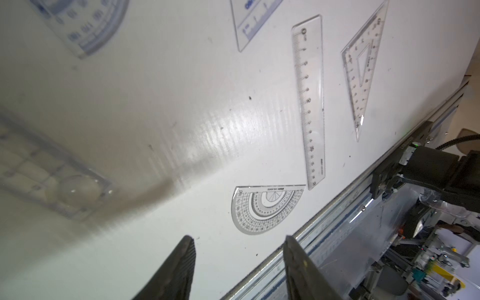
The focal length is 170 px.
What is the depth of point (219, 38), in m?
0.10
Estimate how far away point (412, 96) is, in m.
0.27
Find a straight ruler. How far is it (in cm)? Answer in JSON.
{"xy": [307, 30], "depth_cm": 12.3}
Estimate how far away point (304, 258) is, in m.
0.08
